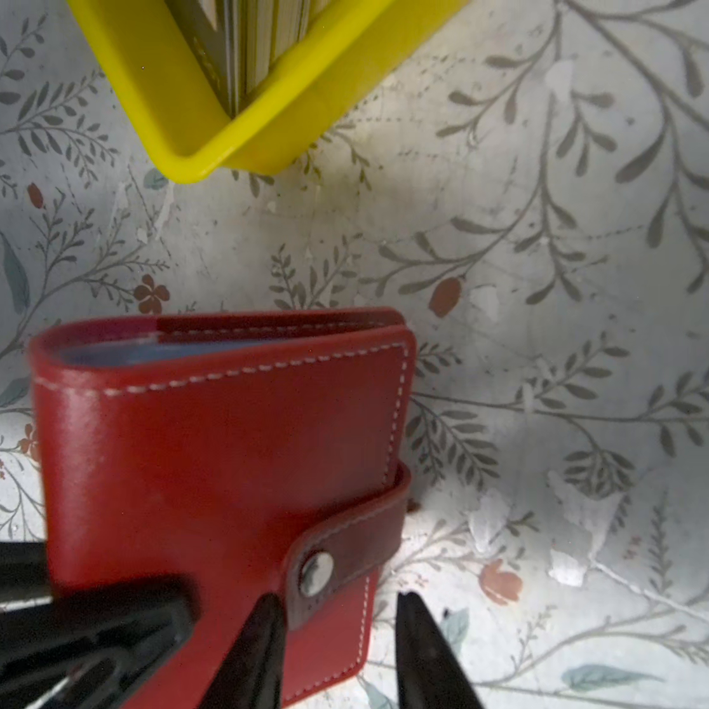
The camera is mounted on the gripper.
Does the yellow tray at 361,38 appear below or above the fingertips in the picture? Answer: In the picture, the yellow tray at 361,38 is above the fingertips.
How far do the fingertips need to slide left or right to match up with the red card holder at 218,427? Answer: 2.3 centimeters left, roughly.
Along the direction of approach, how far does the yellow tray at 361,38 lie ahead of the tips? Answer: About 3.7 centimeters, forward only.
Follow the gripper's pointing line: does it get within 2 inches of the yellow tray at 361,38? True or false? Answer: false
